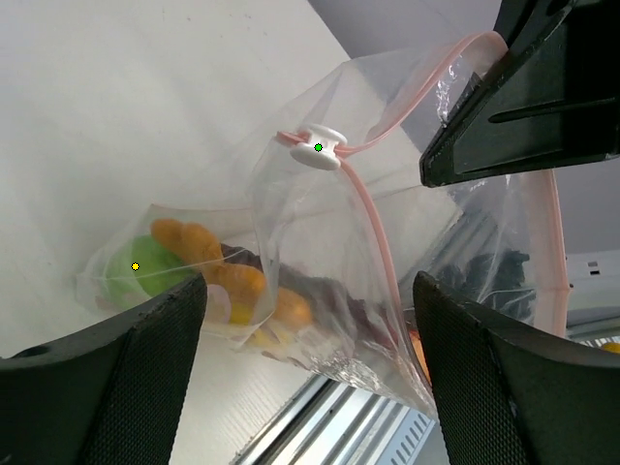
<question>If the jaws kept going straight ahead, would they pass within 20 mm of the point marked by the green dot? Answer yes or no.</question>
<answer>No</answer>
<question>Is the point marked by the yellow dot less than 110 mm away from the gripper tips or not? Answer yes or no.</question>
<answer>No</answer>
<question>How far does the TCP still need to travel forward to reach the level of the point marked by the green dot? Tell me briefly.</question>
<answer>About 30 mm.</answer>
